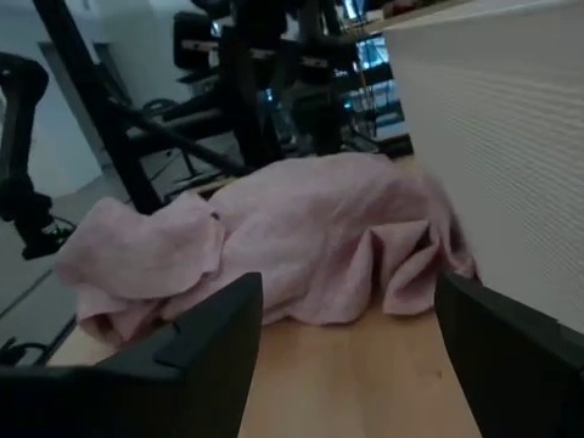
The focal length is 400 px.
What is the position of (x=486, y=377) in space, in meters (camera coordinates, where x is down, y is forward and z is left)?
(0.032, 0.077, -0.039)

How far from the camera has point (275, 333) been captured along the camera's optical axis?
369mm

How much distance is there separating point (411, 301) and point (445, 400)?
92 mm

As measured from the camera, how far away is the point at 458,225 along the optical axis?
347mm

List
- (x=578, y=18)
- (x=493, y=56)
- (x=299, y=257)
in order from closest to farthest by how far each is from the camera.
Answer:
(x=578, y=18)
(x=493, y=56)
(x=299, y=257)

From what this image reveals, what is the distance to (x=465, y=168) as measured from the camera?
277mm

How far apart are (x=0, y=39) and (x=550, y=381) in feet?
16.051

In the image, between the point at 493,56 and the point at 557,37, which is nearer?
the point at 557,37

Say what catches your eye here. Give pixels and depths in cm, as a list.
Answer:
- bin wall (577, 183): 14.6 cm
- pink cloth (282, 243): 37.2 cm

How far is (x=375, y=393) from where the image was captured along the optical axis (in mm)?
274

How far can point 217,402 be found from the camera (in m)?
0.072

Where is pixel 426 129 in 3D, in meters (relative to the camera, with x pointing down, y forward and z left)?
(-0.082, 0.357, -0.124)

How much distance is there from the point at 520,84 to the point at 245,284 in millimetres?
148

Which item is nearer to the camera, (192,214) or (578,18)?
(578,18)

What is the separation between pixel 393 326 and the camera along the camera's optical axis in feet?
1.079

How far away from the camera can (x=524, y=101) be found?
0.537 feet

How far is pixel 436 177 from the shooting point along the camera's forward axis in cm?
37.6

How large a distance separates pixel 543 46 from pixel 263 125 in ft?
3.203
